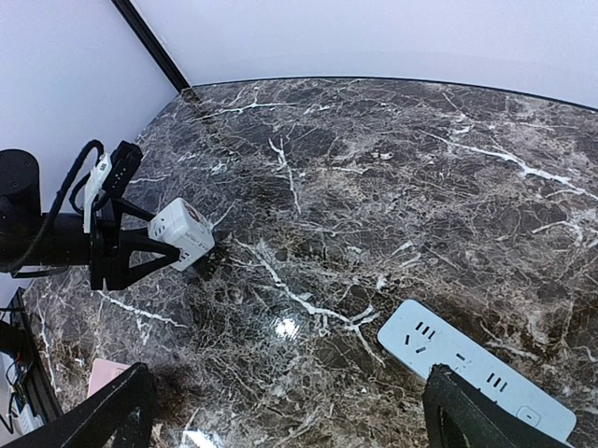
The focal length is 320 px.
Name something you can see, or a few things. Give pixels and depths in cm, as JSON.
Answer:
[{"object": "grey power strip", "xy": [476, 369], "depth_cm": 18.7}]

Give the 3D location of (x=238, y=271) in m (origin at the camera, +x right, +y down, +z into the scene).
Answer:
(-0.059, 0.053, 0.361)

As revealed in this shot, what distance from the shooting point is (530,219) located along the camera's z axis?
0.253m

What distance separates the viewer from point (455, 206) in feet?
0.974

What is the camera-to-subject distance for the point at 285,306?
31.2cm

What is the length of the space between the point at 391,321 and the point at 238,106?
50.6 cm

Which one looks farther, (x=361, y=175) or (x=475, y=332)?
(x=361, y=175)

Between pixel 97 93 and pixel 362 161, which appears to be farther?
pixel 97 93

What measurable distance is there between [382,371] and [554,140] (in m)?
0.328

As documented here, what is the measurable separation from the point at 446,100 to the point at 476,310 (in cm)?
29.6

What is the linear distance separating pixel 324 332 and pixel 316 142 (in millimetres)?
266

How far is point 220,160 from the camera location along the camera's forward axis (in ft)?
1.663

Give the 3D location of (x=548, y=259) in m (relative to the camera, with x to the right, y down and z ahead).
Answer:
(0.236, 0.031, 0.225)

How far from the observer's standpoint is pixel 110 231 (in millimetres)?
297

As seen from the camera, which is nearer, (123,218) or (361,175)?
(361,175)

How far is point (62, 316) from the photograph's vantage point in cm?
45.9

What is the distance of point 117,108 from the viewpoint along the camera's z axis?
731 mm

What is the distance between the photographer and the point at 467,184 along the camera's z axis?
305 millimetres
